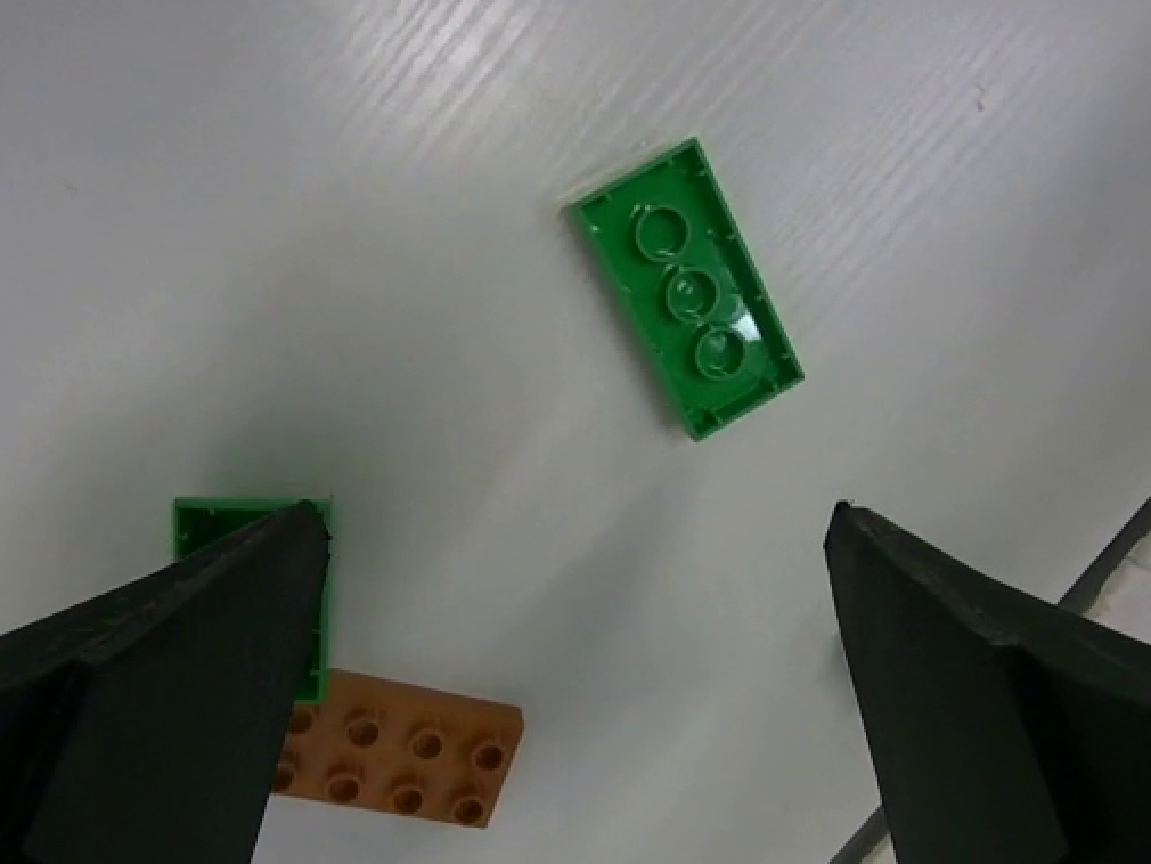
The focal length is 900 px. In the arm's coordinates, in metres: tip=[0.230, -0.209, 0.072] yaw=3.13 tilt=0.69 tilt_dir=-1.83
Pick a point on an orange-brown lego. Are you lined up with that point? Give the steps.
Orange-brown lego: pixel (400, 748)
Spot straight below the gripper: (525, 429)
Offset right in the picture: about -0.034 m
Offset up in the picture: about -0.078 m
Picture right, in the arm's axes = (cos(yaw), sin(yaw)) = (cos(3.13), sin(3.13)) = (-1.000, 0.012)
Picture up, in the arm's axes = (-sin(yaw), cos(yaw)) = (-0.012, -1.000)
Move = offset right * picture right + offset up * picture up = -0.034 * (-1.000, 0.012) + (-0.078) * (-0.012, -1.000) = (0.035, 0.078) m
New position = tip + move = (0.230, -0.209) + (0.035, 0.078) = (0.265, -0.131) m
Distance to move = sqrt(0.035^2 + 0.078^2) = 0.085 m
Lined up (within 0.02 m)? 0.085 >= 0.02, so no
